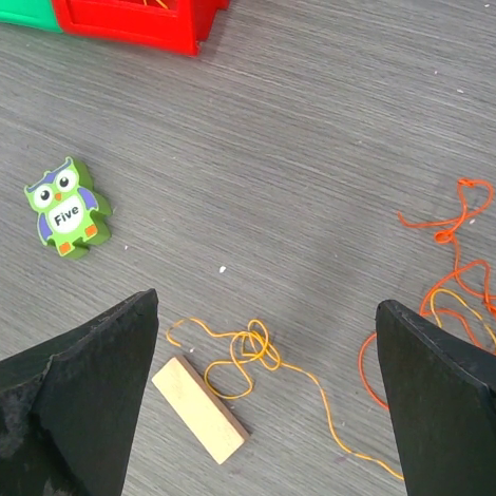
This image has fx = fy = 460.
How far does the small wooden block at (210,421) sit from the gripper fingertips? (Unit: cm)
Estimated at 18.7 cm.

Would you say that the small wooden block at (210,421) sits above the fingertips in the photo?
No.

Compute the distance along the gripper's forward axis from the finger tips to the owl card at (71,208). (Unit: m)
The owl card at (71,208) is 0.164 m ahead.

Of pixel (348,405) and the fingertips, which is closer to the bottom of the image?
Pixel (348,405) is nearer the bottom of the image than the fingertips.

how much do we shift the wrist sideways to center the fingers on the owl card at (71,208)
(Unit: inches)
Roughly 6.0 in to the left.

